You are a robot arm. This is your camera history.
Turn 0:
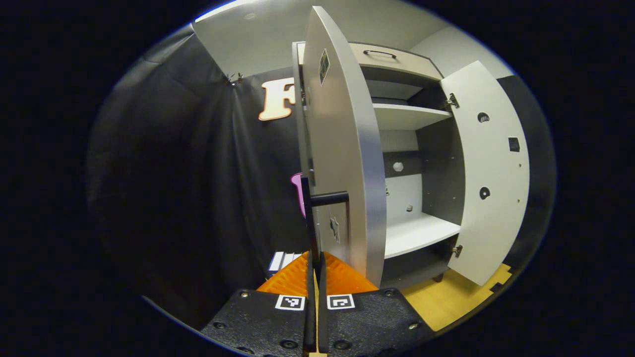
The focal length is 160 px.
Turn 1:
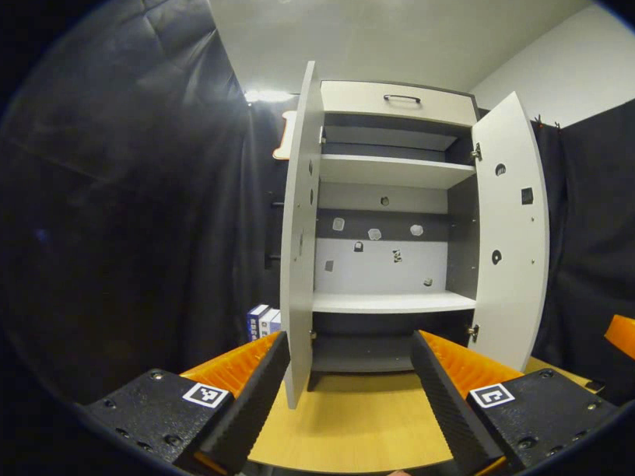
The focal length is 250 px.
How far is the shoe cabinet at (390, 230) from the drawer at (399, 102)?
0.473 m
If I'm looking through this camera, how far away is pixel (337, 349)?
0.730 m
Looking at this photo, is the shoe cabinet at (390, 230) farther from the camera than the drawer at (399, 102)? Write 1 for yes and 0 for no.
1
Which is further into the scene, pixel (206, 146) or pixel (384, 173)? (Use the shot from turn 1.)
pixel (206, 146)
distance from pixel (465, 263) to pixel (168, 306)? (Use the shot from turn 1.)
0.997 m
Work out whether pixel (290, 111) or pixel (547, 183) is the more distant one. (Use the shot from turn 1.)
pixel (290, 111)
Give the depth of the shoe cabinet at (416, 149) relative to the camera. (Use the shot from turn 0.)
0.451 m
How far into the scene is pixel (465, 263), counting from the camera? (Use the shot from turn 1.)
0.658 m
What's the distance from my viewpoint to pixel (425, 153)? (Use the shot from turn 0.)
0.419 m
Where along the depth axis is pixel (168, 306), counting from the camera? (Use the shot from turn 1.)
0.733 m
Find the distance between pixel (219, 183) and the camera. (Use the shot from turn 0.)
0.602 m
